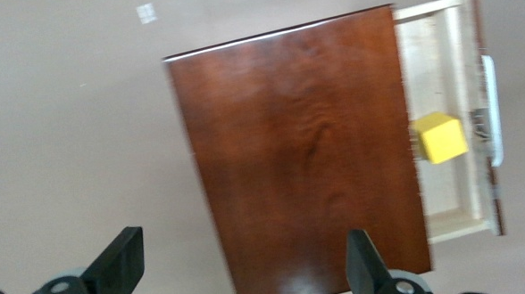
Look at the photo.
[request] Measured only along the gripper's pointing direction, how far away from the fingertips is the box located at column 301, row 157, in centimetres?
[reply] 23.6 cm
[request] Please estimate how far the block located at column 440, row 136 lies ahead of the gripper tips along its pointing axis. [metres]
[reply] 0.294 m
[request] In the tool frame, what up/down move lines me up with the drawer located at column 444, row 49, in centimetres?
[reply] 11.2 cm up
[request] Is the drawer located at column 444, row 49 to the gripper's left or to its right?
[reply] right
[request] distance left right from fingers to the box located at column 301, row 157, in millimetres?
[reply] 48 mm to the right
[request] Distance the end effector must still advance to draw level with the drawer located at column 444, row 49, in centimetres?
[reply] 31.1 cm
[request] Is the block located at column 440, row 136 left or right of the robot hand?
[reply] right
